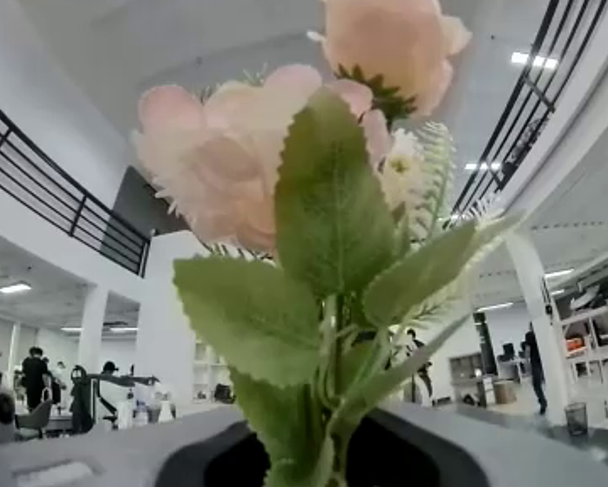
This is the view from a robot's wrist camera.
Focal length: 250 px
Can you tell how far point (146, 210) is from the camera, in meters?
5.44 m
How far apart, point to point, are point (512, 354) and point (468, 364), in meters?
2.32 m
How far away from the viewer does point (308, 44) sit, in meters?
3.90 m
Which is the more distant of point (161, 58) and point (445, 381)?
point (445, 381)
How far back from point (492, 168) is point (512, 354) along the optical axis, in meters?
2.19 m
